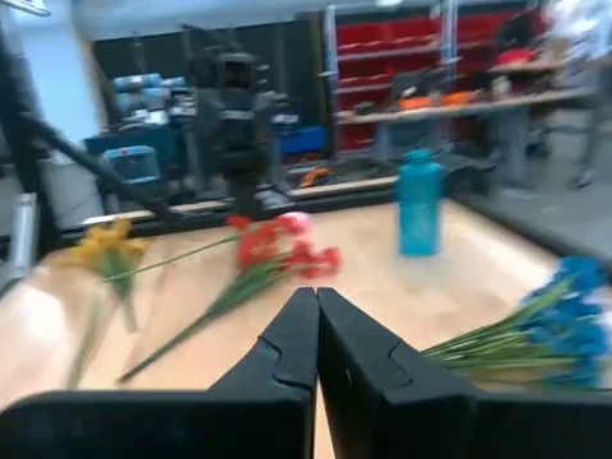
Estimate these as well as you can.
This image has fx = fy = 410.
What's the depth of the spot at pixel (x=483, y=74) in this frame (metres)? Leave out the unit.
3.74
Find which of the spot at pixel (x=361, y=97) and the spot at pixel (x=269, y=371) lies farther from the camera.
spot at pixel (x=361, y=97)
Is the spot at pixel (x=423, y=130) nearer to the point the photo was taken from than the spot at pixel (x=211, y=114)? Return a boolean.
false
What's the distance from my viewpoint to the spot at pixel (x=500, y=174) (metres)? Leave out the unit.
3.64
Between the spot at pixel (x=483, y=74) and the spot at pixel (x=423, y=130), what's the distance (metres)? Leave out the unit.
0.77
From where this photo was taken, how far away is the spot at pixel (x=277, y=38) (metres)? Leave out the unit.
3.99
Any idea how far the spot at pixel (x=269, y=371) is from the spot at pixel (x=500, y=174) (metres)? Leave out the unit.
3.97
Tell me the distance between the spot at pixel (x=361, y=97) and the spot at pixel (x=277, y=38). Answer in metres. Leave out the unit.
1.00
